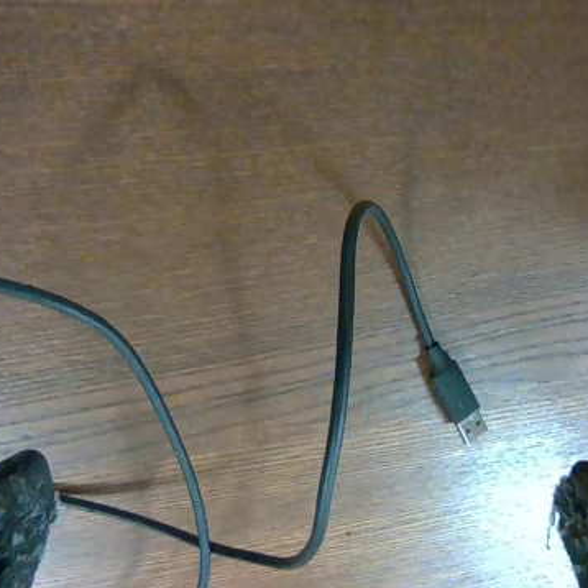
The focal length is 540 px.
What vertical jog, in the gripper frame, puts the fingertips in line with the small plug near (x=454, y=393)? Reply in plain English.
The up/down move of the end effector in its own frame that lines it up with the small plug near (x=454, y=393) is 7.2 cm down.
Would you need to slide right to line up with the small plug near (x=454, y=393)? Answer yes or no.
yes
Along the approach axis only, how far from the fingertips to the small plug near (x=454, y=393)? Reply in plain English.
Along the tool axis, the small plug near (x=454, y=393) sits beyond the tool tip by 12.5 cm.
